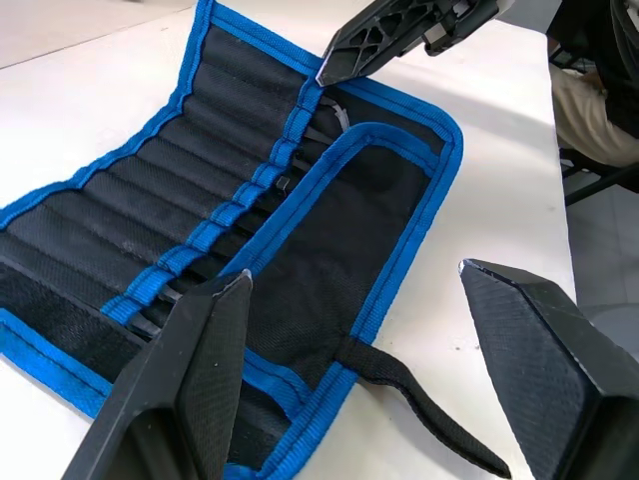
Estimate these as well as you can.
How much distance separates the camera from point (206, 212)?
A. 0.811 m
B. 0.184 m
C. 0.386 m
B. 0.184 m
how far between point (413, 367) and point (81, 164)
A. 0.045 m
B. 0.197 m
C. 0.121 m
D. 0.074 m
B. 0.197 m
Point (173, 108): less than 0.5 m from camera?
A. Yes
B. No
A. Yes
Tell me how far it is between point (106, 158) and point (206, 212).
A. 0.037 m
B. 0.068 m
B. 0.068 m
From this vantage point, how far off is point (413, 367)?
A. 0.286 m
B. 0.163 m
B. 0.163 m
